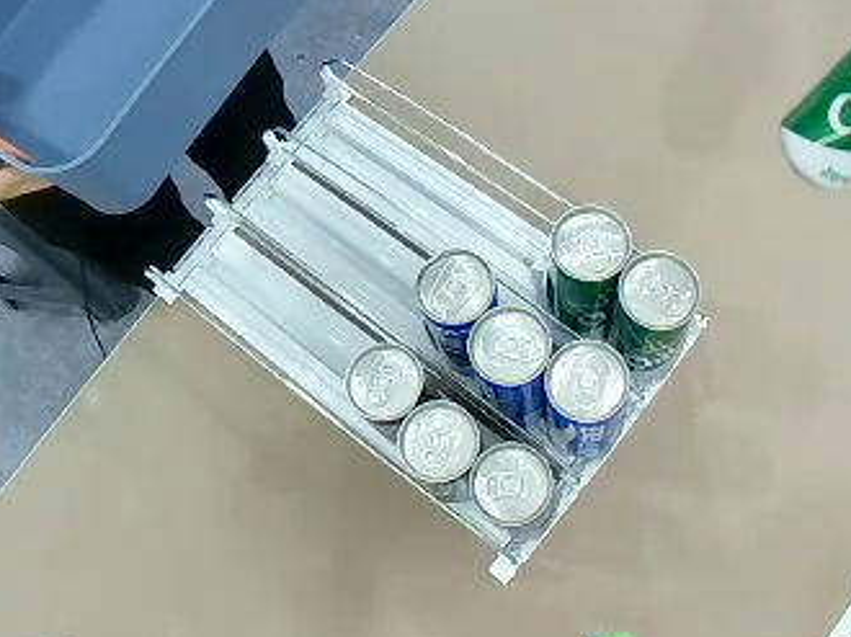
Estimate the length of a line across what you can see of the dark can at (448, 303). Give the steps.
Physical size ≈ 4.4 cm
Edge pixels: (415, 290), (480, 316)
Size in the image = √((480 - 415)² + (316 - 290)²) = 70 px
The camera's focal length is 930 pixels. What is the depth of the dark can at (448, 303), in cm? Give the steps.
Depth = focal length × physical size / size in the image = 930 × 4.4 / 70 = 58.5 cm
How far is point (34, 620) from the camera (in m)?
0.737
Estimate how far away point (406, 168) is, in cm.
75.8
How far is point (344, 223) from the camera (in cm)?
75.9
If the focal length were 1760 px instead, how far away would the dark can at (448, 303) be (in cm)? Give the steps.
Depth = focal length × physical size / size in the image = 1760 × 4.4 / 70 = 110.6 cm
